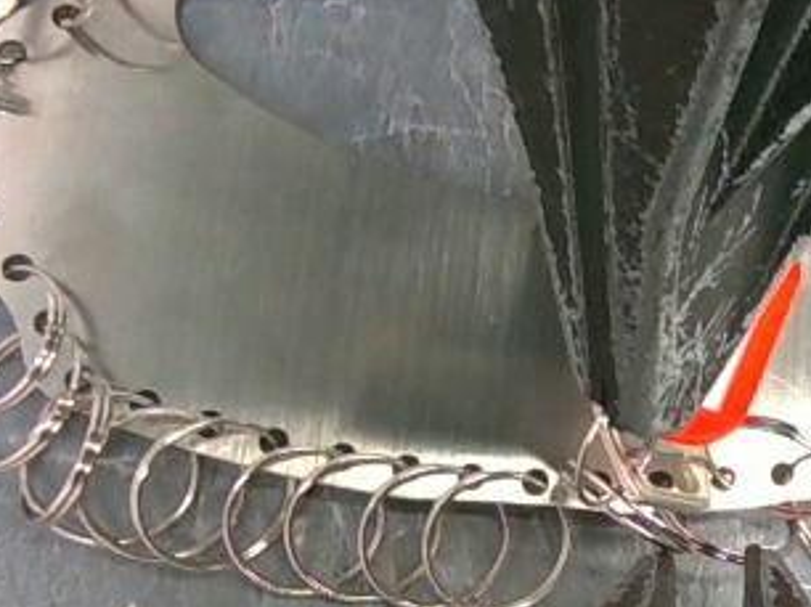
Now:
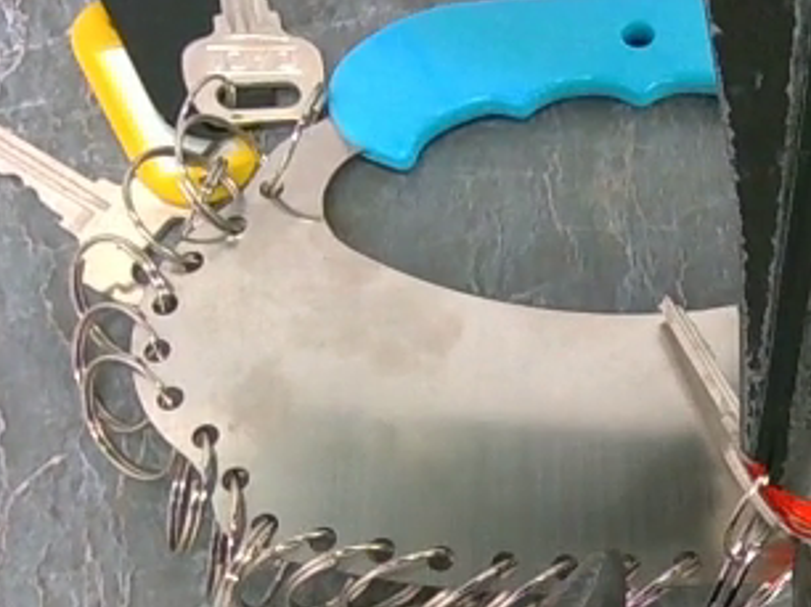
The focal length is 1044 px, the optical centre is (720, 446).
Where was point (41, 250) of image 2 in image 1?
out of view
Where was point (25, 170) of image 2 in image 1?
out of view
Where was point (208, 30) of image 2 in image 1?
out of view
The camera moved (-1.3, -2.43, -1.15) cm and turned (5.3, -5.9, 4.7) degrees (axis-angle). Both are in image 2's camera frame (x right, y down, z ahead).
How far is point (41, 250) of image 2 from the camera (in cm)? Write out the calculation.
Match in image 1: out of view, so can't triangulate
Estimated depth: about 18.9 cm
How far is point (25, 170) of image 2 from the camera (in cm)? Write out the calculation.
Match in image 1: out of view, so can't triangulate
Estimated depth: about 19.3 cm
